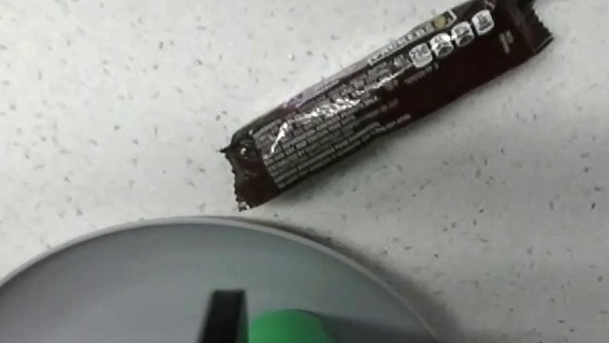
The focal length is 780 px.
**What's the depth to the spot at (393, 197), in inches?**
around 13.2 inches

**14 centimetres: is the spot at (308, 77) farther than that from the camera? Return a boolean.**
true

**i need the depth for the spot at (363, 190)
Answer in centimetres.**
around 33.6 centimetres

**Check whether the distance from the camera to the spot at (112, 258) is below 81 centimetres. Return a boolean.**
true

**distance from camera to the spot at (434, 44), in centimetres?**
around 29.5 centimetres

